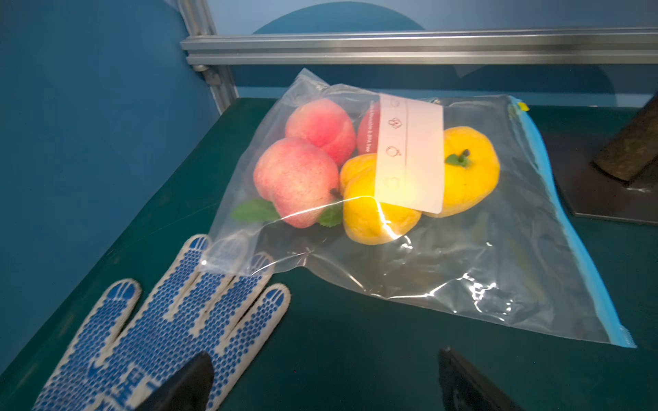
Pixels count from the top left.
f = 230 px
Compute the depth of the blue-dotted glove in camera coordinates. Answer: 0.185 metres
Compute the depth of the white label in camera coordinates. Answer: 0.163 metres
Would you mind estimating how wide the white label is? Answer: 0.048 metres
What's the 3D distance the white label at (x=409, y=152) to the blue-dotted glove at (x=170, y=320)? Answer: 0.220 metres
